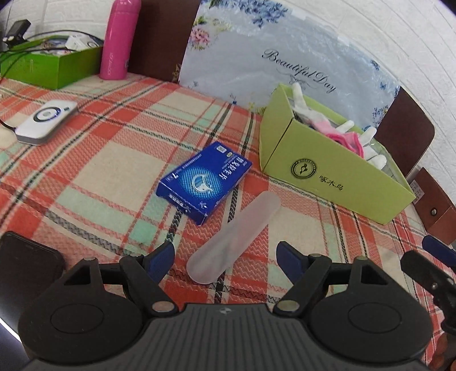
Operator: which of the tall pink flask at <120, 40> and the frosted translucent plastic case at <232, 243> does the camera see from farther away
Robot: the tall pink flask
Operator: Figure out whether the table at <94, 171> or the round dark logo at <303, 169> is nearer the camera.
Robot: the table
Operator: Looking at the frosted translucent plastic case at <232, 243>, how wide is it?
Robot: about 32mm
